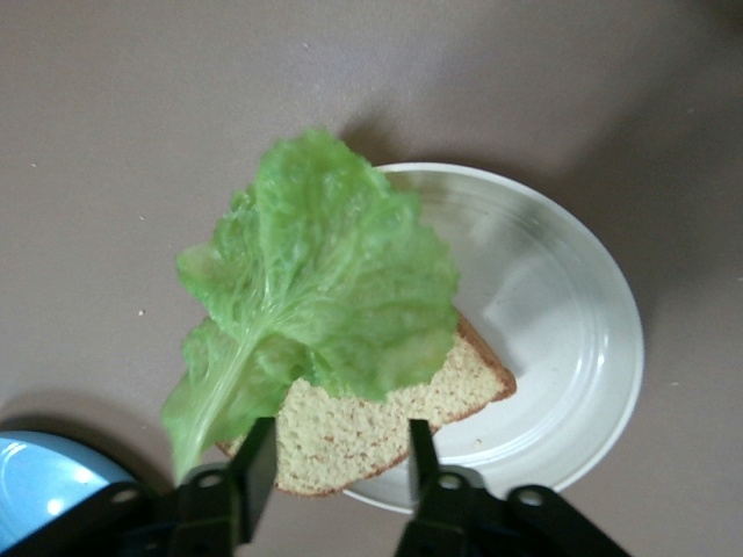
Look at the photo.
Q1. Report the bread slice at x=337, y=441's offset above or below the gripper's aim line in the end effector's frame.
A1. Down: 0.033 m

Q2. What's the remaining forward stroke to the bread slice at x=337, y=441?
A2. Approximately 0.067 m

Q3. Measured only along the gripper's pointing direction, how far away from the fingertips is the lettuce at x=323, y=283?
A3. Approximately 0.012 m

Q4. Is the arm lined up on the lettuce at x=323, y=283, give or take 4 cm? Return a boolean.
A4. False

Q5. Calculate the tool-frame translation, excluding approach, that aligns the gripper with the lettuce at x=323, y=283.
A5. Left: 0.008 m, up: 0.057 m

